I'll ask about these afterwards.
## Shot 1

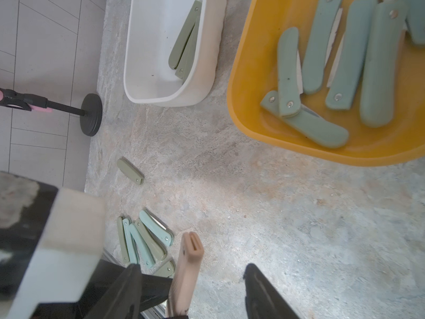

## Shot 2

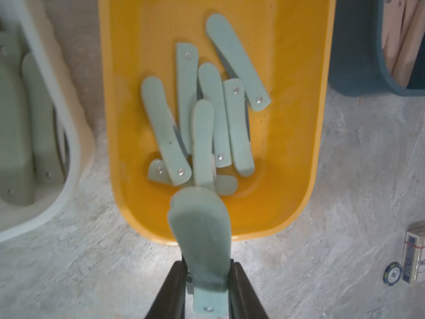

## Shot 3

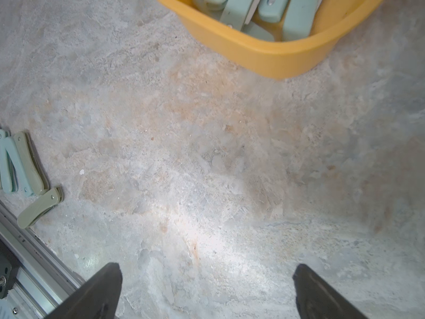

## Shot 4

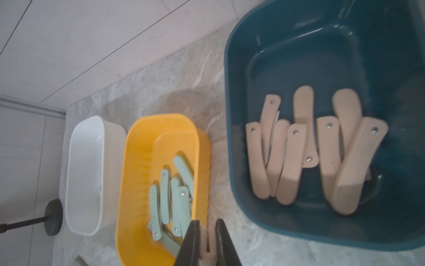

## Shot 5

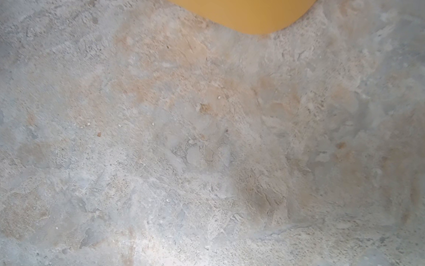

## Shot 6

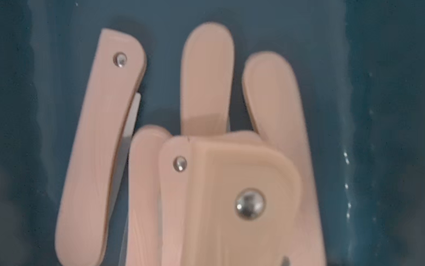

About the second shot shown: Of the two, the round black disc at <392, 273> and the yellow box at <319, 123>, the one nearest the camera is the yellow box.
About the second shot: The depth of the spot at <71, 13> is 5.8 inches.
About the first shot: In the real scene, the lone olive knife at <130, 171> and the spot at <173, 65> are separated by 9.1 inches, point to point.
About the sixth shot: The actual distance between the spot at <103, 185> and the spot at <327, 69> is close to 4.2 inches.
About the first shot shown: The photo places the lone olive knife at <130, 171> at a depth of 15.6 inches.
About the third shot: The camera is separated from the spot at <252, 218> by 6.8 inches.
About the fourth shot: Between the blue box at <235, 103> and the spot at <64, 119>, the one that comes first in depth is the blue box at <235, 103>.
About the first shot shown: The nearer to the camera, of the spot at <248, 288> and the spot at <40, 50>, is the spot at <248, 288>.
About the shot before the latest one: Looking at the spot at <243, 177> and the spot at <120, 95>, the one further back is the spot at <120, 95>.
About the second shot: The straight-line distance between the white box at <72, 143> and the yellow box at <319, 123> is 7.1 inches.
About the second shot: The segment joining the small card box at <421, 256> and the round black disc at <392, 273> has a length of 1.9 inches.
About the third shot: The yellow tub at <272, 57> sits 4.4 inches from the camera.
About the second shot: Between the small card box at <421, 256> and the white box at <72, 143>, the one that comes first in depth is the white box.
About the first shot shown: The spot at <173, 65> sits 12.9 inches from the camera.
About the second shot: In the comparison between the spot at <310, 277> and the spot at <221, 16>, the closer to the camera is the spot at <221, 16>.
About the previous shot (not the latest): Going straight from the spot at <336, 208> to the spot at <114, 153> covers 6.6 inches.
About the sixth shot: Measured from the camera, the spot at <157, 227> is 6.0 inches away.
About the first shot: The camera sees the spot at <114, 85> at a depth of 18.5 inches.
